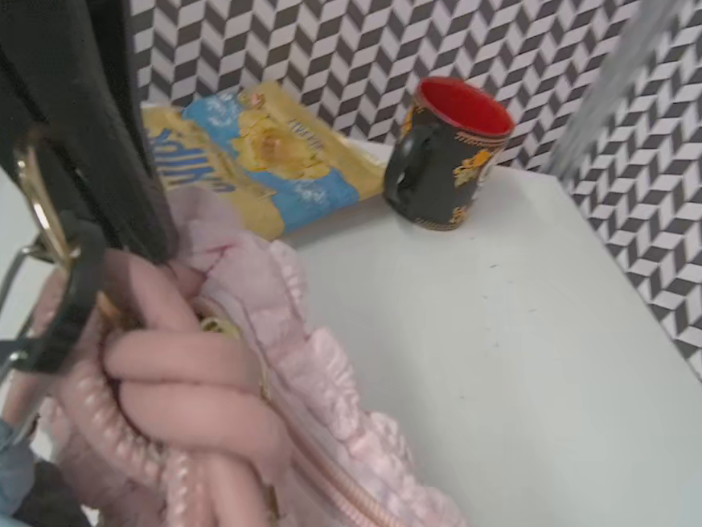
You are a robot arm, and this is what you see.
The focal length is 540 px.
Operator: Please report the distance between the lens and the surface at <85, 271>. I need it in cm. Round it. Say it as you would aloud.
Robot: ten centimetres
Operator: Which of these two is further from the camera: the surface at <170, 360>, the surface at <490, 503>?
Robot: the surface at <490, 503>
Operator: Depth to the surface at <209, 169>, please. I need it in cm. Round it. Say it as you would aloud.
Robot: forty-seven centimetres
